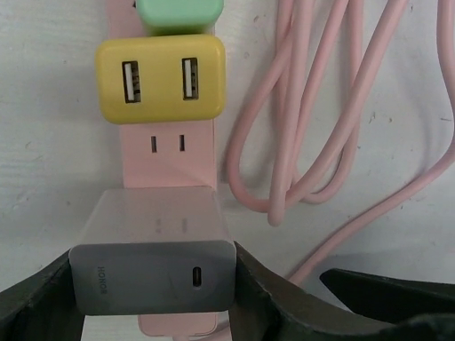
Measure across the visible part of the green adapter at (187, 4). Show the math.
True span ~ 3.0 cm
Endpoints: (135, 4), (223, 4)
Span in pixels = 223 - 135 = 88 px
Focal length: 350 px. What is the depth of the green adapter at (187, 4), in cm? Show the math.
Distance = focal length * true span / span in pixels = 350 * 3.0 / 88 = 11.9 cm
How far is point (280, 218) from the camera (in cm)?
16.9
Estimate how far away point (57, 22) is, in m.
0.157
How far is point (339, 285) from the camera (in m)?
0.215
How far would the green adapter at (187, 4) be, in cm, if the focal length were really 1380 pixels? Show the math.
Distance = focal length * true span / span in pixels = 1380 * 3.0 / 88 = 47.0 cm
